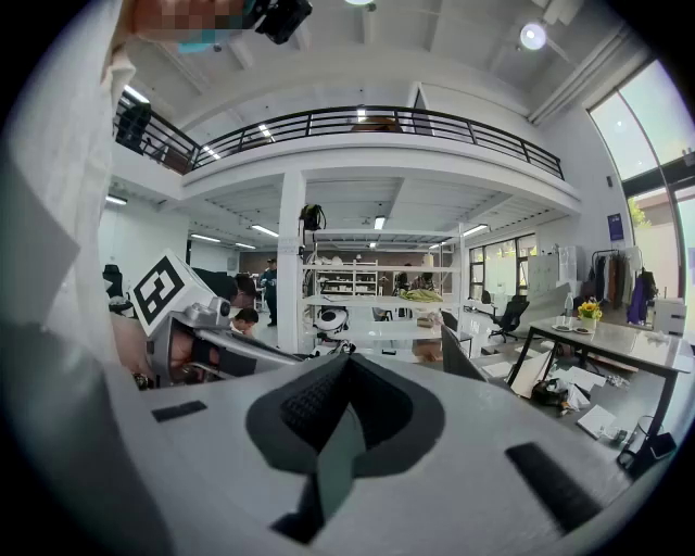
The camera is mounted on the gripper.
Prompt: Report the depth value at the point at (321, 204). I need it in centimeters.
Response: 353.9 cm.

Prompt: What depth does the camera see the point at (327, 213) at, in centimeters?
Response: 402.5 cm.

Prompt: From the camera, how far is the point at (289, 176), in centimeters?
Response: 191.9 cm.

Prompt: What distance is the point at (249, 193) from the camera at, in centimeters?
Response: 284.6 cm.

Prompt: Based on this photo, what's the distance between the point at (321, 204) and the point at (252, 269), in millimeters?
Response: 4136 mm.

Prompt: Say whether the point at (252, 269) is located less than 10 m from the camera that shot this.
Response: Yes.

